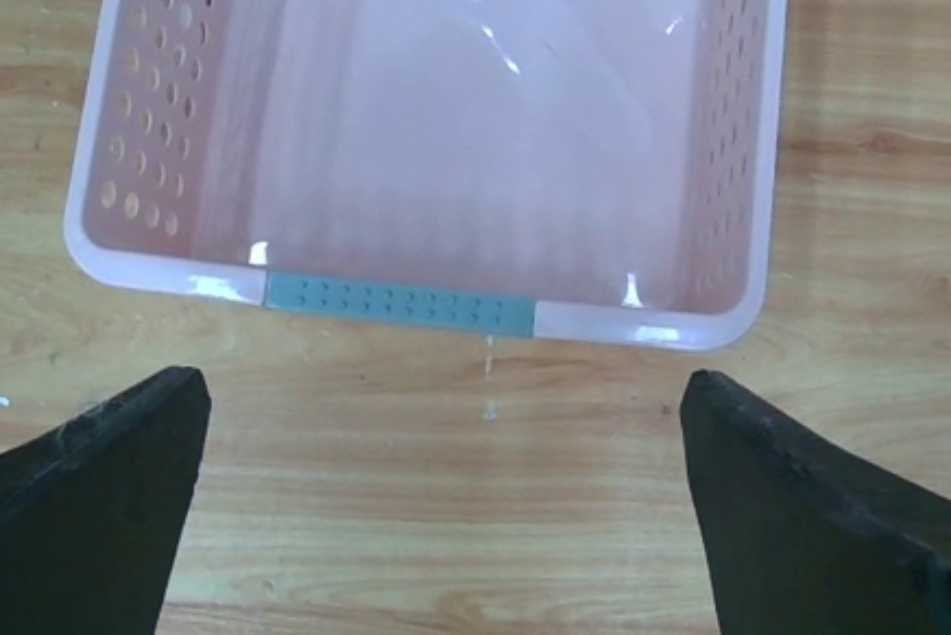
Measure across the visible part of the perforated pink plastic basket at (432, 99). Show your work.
Physical size ≈ 20.7 cm
Edges: (104, 6), (779, 52)
Apparent size = √((779 - 104)² + (52 - 6)²) = 677 px
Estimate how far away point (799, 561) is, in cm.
9.6
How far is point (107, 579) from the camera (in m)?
0.11
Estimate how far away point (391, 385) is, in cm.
35.3
